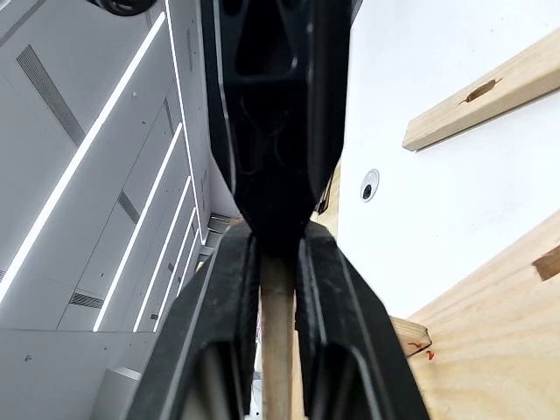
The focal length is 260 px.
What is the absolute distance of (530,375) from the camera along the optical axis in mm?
145

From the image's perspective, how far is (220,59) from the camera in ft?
0.189

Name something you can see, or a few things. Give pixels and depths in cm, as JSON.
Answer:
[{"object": "wooden strip", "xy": [278, 359], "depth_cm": 9.4}]

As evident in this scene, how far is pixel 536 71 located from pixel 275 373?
276mm

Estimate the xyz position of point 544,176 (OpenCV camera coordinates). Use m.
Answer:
(0.191, -0.029, 0.189)

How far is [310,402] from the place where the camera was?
2.37 inches

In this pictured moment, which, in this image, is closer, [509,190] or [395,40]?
[509,190]

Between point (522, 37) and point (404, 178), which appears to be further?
point (404, 178)

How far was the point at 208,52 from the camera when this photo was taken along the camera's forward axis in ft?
0.198

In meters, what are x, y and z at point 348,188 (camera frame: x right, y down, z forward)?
(0.149, -0.060, 0.561)

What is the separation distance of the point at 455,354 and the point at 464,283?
0.053 meters

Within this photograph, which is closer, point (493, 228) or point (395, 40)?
point (493, 228)

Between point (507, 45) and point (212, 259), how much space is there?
33.9cm

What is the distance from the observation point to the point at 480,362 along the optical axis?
0.580 feet

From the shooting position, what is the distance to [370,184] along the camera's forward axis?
0.465m

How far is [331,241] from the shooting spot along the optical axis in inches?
2.99

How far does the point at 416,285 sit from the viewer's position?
11.46 inches

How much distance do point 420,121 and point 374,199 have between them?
13.6 centimetres
